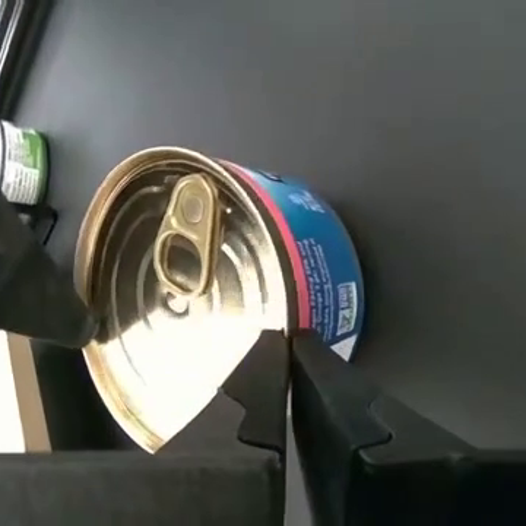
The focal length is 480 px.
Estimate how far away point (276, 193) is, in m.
0.128
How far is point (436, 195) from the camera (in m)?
0.132
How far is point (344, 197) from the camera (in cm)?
15.6
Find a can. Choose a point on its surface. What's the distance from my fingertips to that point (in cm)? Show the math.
Where the fingertips would meet: at (294, 350), depth ≈ 11.0 cm
Can: at (215, 257), depth ≈ 13.1 cm
Ahead = object depth − fingertip depth = 13.1 − 11.0 = 2.1 cm
Right of the fingertips ≈ -2.0 cm
Down from the fingertips ≈ -2.2 cm
Straight-line distance = √(ahead² + right² + down²) = √(2.1² + (-2.0)² + (-2.2)²) = 3.6 cm
